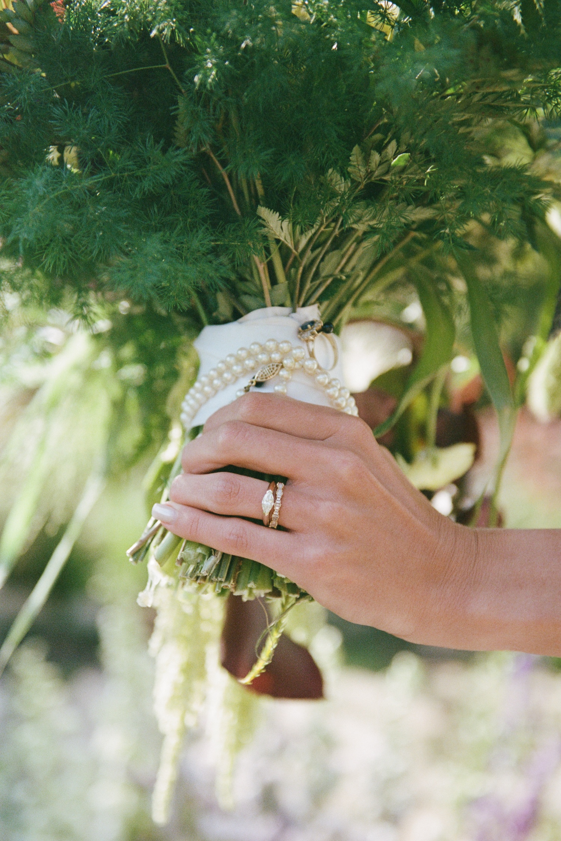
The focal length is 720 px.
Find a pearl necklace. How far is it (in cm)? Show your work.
Position in the image: (259, 364)
Edge pixels: (195, 383), (340, 381)
Span in the image = √((340 − 195)² + (383 − 381)²) = 145 px
Real span ≈ 6.2 cm
Depth = focal length × real span ÷ span in the image = 720 × 6.2 ÷ 145 = 30.8 cm
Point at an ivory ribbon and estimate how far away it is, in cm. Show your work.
Position in the image: (261, 332)
Edge pixels: (201, 361), (339, 346)
Span in the image = √((339 − 201)² + (361 − 346)²) = 139 px
Real span ≈ 6.1 cm
Depth = focal length × real span ÷ span in the image = 720 × 6.1 ÷ 139 = 31.6 cm
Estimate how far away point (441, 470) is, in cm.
40.8
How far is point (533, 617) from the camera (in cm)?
29.5
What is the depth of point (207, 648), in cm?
39.6
